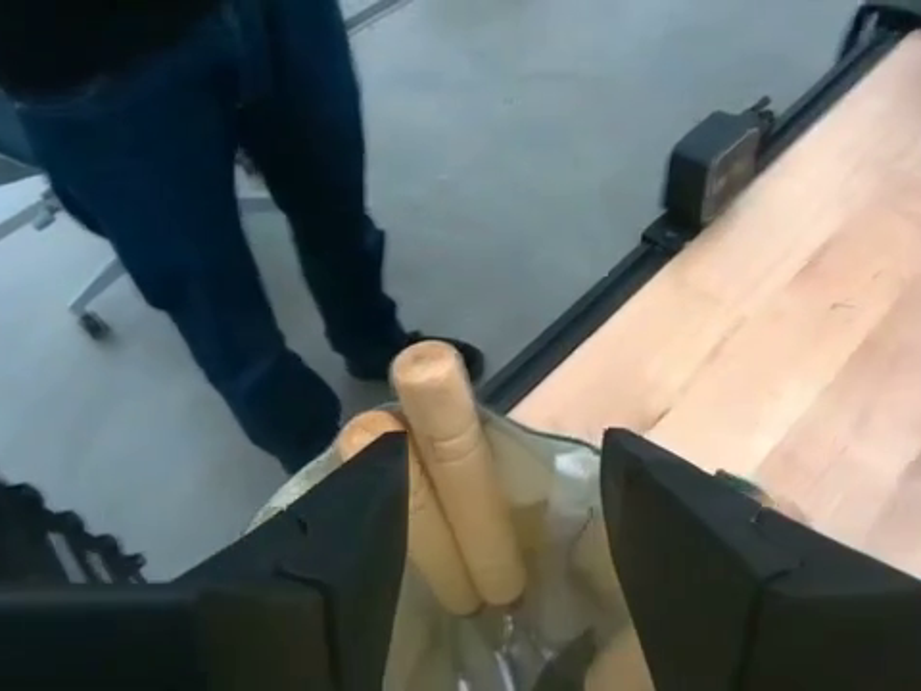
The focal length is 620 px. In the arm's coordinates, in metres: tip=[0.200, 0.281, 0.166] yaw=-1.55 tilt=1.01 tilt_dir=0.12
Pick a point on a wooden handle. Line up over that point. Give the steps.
Wooden handle: at (459, 482)
Going straight down, the gripper lands at: (523, 545)
Offset right in the image ≈ -0.013 m
Offset up in the image ≈ 0.011 m
Image right, in the arm's axes = (cos(yaw), sin(yaw)) = (cos(-1.55), sin(-1.55)) = (0.021, -1.000)
Image up, in the arm's axes = (-sin(yaw), cos(yaw)) = (1.000, 0.021)
Move = offset right × image right + offset up × image up = -0.013 × (0.021, -1.000) + 0.011 × (1.000, 0.021) = (0.011, 0.013) m
New position = tip + move = (0.200, 0.281) + (0.011, 0.013) = (0.211, 0.294) m
Distance to move = √(0.011² + 0.013²) = 0.017 m
Lined up to begin with (within 0.02 m)? 0.017 < 0.02, so yes
